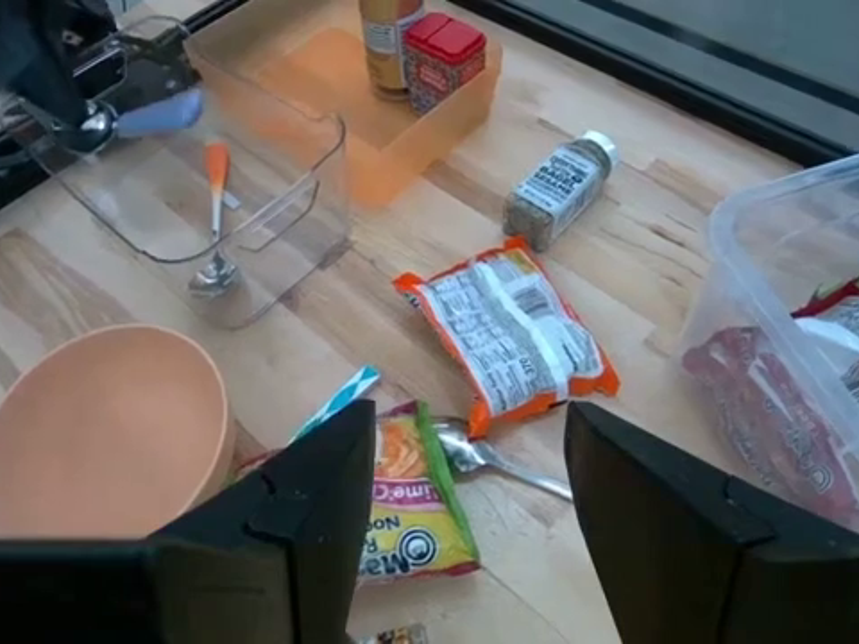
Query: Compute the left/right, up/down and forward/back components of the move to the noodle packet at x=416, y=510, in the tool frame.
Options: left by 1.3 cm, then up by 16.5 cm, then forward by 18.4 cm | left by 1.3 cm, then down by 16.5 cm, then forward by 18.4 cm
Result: left by 1.3 cm, then down by 16.5 cm, then forward by 18.4 cm
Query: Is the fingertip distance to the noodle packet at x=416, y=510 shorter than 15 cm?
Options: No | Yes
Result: No
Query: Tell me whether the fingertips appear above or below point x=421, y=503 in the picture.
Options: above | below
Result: above
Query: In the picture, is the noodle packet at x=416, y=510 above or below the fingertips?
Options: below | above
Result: below
